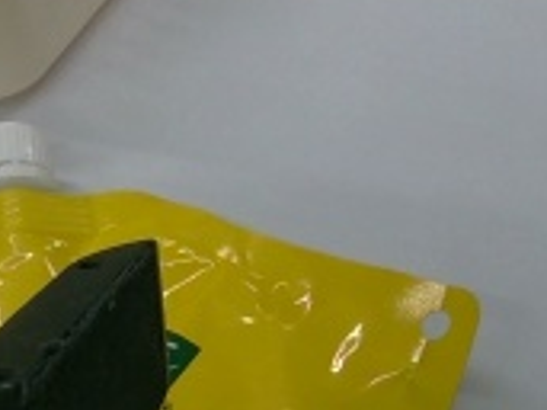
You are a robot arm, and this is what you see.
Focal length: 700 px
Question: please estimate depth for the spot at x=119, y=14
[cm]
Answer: 26.8 cm

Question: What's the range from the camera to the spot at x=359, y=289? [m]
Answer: 0.158 m

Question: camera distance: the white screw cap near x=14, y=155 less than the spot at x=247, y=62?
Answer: yes

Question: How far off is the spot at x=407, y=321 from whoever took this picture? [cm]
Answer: 14.8 cm

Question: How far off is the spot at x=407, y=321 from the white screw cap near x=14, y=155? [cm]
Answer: 11.0 cm

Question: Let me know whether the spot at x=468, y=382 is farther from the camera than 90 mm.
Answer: yes

